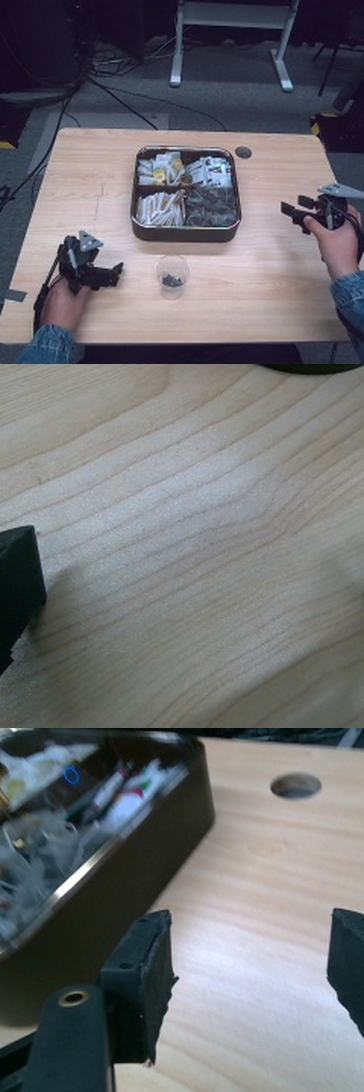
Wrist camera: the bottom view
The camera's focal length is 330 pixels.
Q: Seen from the camera, which is farther off, the surface at (83, 910) or the surface at (353, 1059)?
A: Of the two, the surface at (83, 910) and the surface at (353, 1059), the farther is the surface at (83, 910).
Q: Judging by depth only, is the surface at (331, 836) nearer to the viewer than the surface at (55, 919)? Answer yes or no.
A: no
Q: How far is the tin at (67, 883) located from the surface at (331, 836)?
A: The estimated distance from the surface at (331, 836) to the tin at (67, 883) is 20.3 centimetres.
Q: Not the pixel distance, the real one: how far is the surface at (161, 875) from the surface at (296, 938)?
A: A string stretched from the surface at (161, 875) to the surface at (296, 938) would measure 10.8 centimetres.
Q: Is the surface at (296, 938) nearer to the point the photo was taken from than the surface at (161, 875)? Answer yes or no.
A: yes
Q: Calculate the distance from the surface at (55, 919) to the surface at (353, 1059).
A: The surface at (353, 1059) lies at a distance from the surface at (55, 919) of about 16.8 centimetres.
Q: What distance separates the tin at (67, 883) from the camera?
A: Looking through the camera, the tin at (67, 883) is about 18.6 centimetres away.
Q: What depth does the camera see the surface at (252, 950) at?
A: The surface at (252, 950) lies at roughly 20.8 centimetres from the camera.
